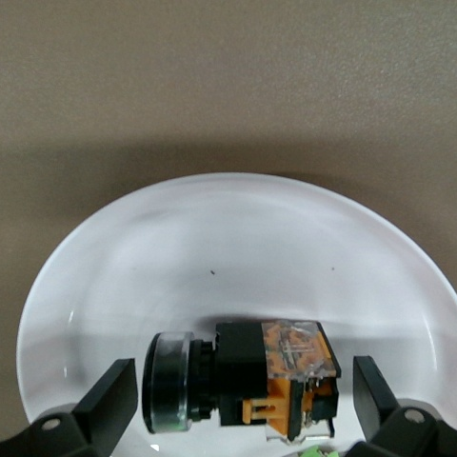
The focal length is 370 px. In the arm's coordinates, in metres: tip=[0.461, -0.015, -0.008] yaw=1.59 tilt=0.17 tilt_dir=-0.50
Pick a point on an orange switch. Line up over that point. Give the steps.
Orange switch: at (243, 376)
Spot straight below the gripper: (244, 364)
Offset right in the image ≈ 0.005 m
Offset up in the image ≈ 0.019 m (measured in the arm's xy plane; from this camera angle, the point appears below the landing spot)
Image right, in the arm's axes = (cos(yaw), sin(yaw)) = (cos(1.59), sin(1.59)) = (-0.019, 1.000)
Image up, in the arm's axes = (-sin(yaw), cos(yaw)) = (-1.000, -0.019)
Move = offset right × image right + offset up × image up = 0.005 × (-0.019, 1.000) + 0.019 × (-1.000, -0.019) = (-0.019, 0.005) m
Target = tip + move = (0.461, -0.015) + (-0.019, 0.005) = (0.442, -0.010) m
Length of the move = √((-0.019)² + 0.005²) = 0.01965 m
Lined up before the move (within 0.02 m)? 0.01965 < 0.02, so yes
